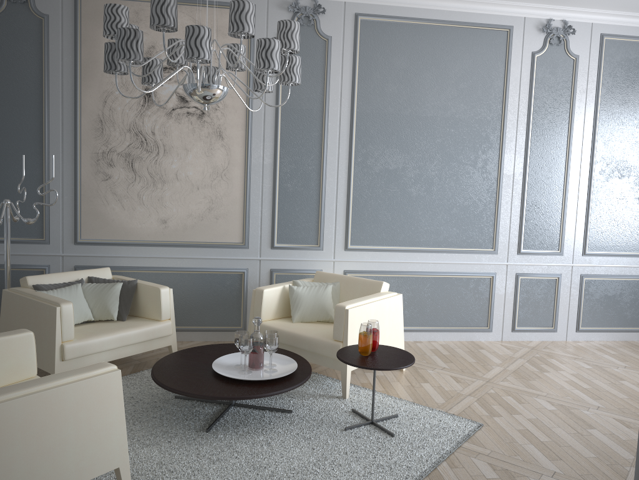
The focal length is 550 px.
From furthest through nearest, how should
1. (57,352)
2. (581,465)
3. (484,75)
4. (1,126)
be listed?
1. (484,75)
2. (1,126)
3. (57,352)
4. (581,465)

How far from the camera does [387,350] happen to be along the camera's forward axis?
3013mm

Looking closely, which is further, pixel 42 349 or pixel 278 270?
pixel 278 270

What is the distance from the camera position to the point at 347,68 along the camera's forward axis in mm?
4295

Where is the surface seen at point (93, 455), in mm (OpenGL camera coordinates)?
(-834, -830, -2045)

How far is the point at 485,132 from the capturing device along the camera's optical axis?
14.7 ft

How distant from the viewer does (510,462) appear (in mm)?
2620

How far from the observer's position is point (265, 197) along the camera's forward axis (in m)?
4.30

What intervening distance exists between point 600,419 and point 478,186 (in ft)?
6.60

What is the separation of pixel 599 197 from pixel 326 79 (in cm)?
252

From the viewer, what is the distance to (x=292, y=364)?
10.2ft

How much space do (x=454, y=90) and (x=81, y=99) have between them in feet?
9.36

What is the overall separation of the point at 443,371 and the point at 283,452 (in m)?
1.63

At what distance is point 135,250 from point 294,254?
1.21 meters

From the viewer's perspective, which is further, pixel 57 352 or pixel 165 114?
pixel 165 114

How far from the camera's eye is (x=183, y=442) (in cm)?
267

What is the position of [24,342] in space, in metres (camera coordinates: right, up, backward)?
(-1.34, -0.51, -2.51)

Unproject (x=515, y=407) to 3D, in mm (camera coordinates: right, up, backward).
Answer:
(1162, -1049, -3287)

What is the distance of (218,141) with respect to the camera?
421 cm

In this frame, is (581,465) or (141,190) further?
(141,190)

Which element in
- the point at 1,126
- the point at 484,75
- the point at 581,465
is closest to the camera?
the point at 581,465

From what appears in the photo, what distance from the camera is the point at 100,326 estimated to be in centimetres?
347

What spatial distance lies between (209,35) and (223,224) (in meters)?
2.07
